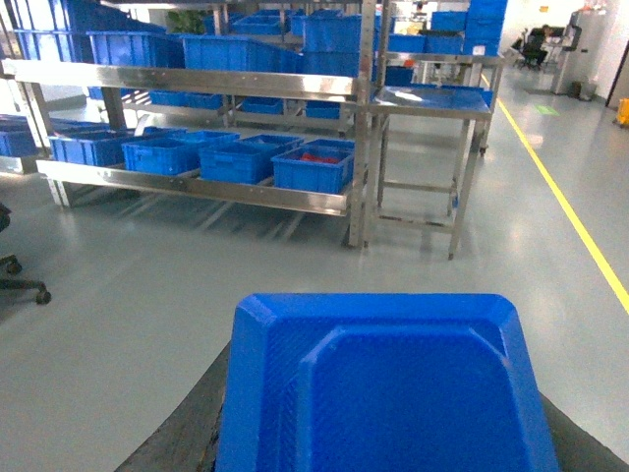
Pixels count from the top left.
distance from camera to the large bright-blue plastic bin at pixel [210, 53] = 1844 millimeters
